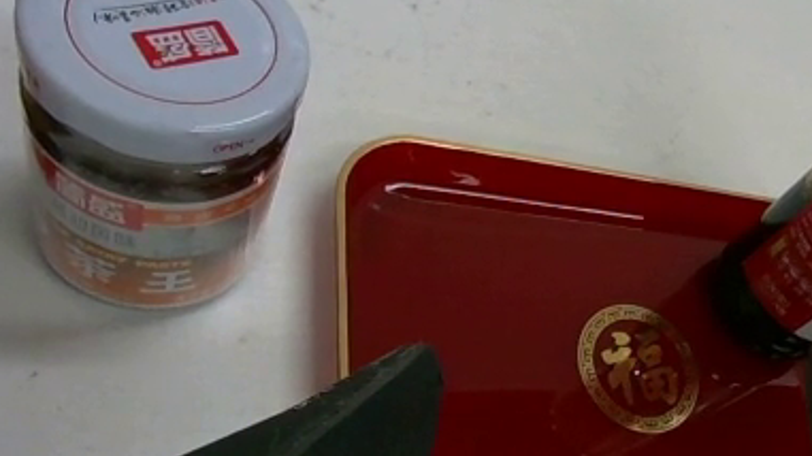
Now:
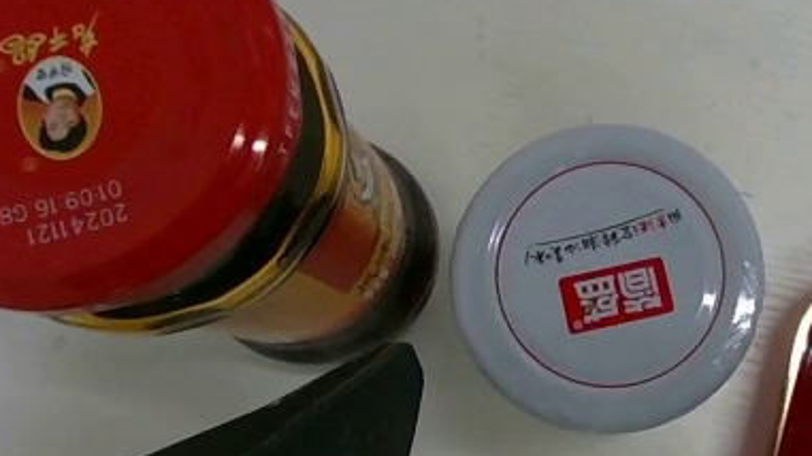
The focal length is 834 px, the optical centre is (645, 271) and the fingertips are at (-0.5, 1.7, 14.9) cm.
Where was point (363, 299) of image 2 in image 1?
out of view
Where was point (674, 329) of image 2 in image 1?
[241, 67]
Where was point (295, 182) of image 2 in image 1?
out of view
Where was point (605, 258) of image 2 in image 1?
[170, 20]
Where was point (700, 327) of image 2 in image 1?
[262, 67]
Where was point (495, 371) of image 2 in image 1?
[83, 96]
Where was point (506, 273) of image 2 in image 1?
[76, 25]
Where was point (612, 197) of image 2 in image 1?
out of view
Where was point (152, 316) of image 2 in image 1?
out of view
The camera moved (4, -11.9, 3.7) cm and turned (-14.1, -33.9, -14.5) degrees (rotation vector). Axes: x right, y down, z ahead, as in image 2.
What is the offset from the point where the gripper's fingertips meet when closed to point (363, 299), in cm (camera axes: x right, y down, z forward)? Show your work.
Match in image 1: out of view, so can't triangulate
Depth ≈ 20.2 cm
Right of the camera = (x - centre x) * depth / focal length = (363 - 645) * 20.2 / 834 = -6.8 cm
Down from the camera = (y - centre y) * depth / focal length = (299 - 271) * 20.2 / 834 = 0.7 cm
From the fingertips = (right, down, depth) - fingertips = (-6.8, 0.7, 20.2) - (-0.5, 1.7, 14.9) = (-6.3, -1.0, 5.3) cm
Between the fingers? no
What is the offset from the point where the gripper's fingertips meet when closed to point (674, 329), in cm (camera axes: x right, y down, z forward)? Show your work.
Match in image 1: (241, 67)
Lens distortion: small
Corrected for the turn = (241, 67) rotated by (14.1, 33.9, 14.5) degrees = (839, -182)
Shift in y = -182 - 329 = -511 px
Pixels from centre = -182 - 271 = -453 px
Depth = (focal length * move down - pixels from centre * move ahead) / shift = (834 * (-11.9) - (-453) * 3.7) / (-511) = (-9924.6 - (-1676.1)) / (-511) = -8248.5 / (-511) = 16.1 cm
Right of the camera = (x - centre x) * depth / focal length = (674 - 645) * 16.1 / 834 = 0.6 cm
Down from the camera = (y - centre y) * depth / focal length = (329 - 271) * 16.1 / 834 = 1.1 cm
From the fingertips = (right, down, depth) - fingertips = (0.6, 1.1, 16.1) - (-0.5, 1.7, 14.9) = (1.1, -0.6, 1.2) cm
Between the fingers? maybe
